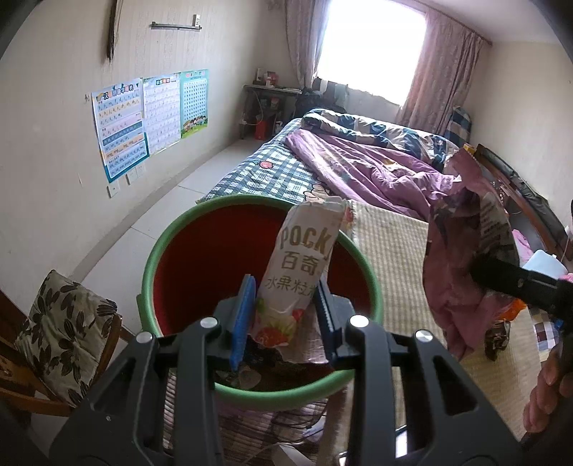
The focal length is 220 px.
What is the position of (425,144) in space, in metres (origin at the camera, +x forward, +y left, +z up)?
(1.522, -1.209, 0.689)

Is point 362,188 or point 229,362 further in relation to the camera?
point 362,188

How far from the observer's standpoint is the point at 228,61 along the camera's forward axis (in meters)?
1.72

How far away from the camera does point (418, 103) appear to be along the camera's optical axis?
204.4 cm

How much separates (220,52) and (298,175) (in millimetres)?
1538

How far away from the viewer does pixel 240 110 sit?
2413 mm

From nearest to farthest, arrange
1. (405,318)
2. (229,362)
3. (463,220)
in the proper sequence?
(229,362)
(463,220)
(405,318)

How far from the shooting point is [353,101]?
242.4 centimetres

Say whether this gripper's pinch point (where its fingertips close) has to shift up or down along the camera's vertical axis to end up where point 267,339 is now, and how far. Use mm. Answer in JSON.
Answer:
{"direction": "down", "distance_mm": 21}

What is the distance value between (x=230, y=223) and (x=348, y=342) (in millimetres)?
231

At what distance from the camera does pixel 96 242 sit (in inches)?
39.45

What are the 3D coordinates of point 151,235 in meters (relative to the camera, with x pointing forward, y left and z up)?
(1.284, 0.892, -0.069)

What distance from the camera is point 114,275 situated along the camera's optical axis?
3.284ft

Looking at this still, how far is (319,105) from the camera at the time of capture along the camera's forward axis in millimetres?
2304

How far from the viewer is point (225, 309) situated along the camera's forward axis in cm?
8.7

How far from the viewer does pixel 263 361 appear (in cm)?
28.1

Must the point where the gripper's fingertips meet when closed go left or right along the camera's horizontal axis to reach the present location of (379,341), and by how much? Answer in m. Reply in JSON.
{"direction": "right", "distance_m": 0.033}

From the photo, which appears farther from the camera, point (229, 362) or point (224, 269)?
point (224, 269)

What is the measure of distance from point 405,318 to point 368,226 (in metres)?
0.18

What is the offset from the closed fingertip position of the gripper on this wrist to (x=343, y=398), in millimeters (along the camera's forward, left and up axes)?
(29, -58, -134)

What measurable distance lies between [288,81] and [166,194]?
207.8 cm

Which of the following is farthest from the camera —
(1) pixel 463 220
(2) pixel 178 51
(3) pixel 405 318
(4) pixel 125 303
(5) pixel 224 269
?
(2) pixel 178 51

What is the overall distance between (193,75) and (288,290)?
6.279ft

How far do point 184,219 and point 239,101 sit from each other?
257.5 centimetres

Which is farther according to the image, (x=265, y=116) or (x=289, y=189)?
(x=265, y=116)

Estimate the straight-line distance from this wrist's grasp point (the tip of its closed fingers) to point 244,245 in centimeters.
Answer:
18.4

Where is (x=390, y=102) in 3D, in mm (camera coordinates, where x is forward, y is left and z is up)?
(2258, -1351, 1566)
